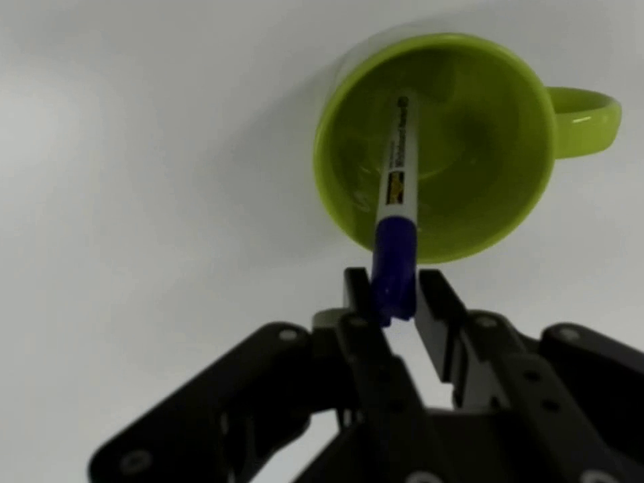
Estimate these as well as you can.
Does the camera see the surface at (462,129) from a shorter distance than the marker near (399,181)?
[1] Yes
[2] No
2
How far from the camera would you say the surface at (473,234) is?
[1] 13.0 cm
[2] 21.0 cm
2
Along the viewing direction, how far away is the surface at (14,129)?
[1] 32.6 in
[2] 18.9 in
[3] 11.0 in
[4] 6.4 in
3
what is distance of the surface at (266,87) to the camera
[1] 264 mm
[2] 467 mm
1
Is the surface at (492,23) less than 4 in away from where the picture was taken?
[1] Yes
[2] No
2
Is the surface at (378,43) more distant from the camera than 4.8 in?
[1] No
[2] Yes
2
